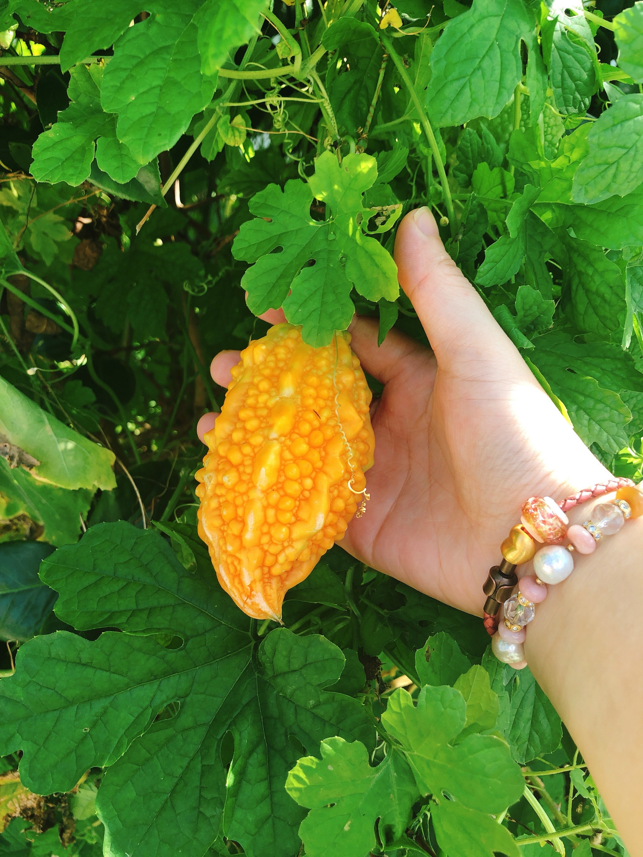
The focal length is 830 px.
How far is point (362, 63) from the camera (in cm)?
31.8
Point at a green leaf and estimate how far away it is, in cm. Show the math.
Location: (315, 246)
Edges: (304, 338), (333, 157)
Apparent span = √((333 - 304)² + (338 - 157)²) = 183 px
Real span ≈ 6.6 cm
Distance = focal length × real span / apparent span = 830 × 6.6 / 183 = 29.9 cm
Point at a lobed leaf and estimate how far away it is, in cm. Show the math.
Location: (157, 80)
Edges: (138, 161), (174, 5)
Apparent span = √((174 - 138)² + (161 - 5)²) = 160 px
Real span ≈ 4.8 cm
Distance = focal length × real span / apparent span = 830 × 4.8 / 160 = 24.9 cm
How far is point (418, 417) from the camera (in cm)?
38.5
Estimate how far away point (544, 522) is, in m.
0.296
